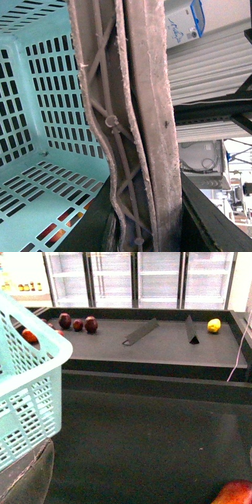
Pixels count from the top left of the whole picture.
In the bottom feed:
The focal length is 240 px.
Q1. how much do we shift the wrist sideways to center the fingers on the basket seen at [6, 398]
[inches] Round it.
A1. Left: 6 inches.

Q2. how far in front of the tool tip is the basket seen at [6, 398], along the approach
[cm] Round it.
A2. 17 centimeters.

